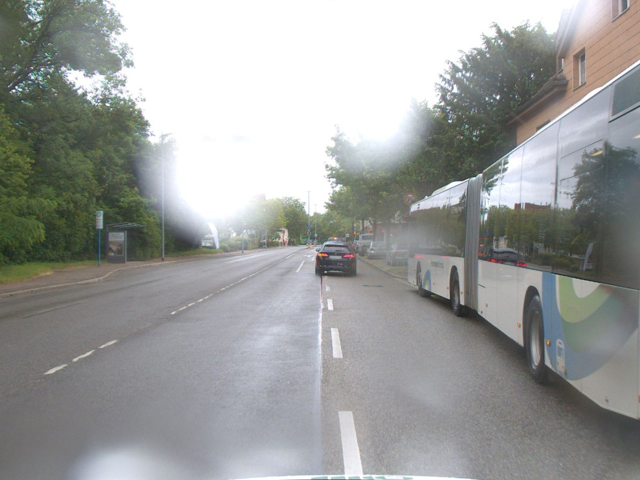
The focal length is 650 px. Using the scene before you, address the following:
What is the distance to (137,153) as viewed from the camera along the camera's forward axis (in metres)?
57.5

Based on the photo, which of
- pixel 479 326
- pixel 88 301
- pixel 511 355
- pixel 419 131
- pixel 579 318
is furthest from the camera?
pixel 419 131

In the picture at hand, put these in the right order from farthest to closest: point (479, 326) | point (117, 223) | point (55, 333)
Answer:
1. point (117, 223)
2. point (479, 326)
3. point (55, 333)

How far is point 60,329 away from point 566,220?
8.06 meters

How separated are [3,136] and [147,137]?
29440 millimetres

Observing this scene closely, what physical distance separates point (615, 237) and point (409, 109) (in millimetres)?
30789

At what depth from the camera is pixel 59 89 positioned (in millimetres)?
41900

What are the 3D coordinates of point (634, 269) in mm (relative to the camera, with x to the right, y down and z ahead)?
(2042, 180, 4170)

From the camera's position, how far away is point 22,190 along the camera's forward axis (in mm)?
29465

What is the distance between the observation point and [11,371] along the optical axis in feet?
23.2

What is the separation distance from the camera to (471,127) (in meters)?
28.9

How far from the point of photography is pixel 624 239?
157 inches

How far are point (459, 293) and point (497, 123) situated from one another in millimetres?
17127

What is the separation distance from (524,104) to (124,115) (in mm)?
24939

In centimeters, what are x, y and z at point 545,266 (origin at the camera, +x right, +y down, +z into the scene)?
(239, 27, 684)

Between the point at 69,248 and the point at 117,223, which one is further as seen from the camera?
the point at 117,223

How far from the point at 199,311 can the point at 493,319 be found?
20.1 feet

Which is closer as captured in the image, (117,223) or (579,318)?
(579,318)

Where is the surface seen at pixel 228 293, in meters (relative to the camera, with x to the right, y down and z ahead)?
(-2.62, 1.45, 18.52)

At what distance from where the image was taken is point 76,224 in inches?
1615

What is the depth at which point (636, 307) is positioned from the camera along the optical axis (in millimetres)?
4271

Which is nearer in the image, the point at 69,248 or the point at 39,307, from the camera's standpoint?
the point at 39,307

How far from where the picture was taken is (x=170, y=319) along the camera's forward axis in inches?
467
